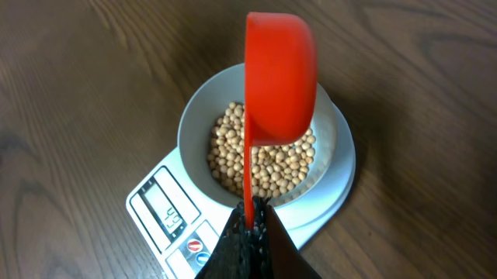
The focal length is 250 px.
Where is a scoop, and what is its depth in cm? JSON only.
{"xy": [280, 46], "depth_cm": 10.4}
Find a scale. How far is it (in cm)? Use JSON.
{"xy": [180, 219], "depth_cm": 24.2}
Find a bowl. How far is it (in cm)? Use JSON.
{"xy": [221, 91], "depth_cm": 22.1}
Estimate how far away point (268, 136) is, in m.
0.110
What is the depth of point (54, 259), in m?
0.274
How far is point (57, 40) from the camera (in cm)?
41.0
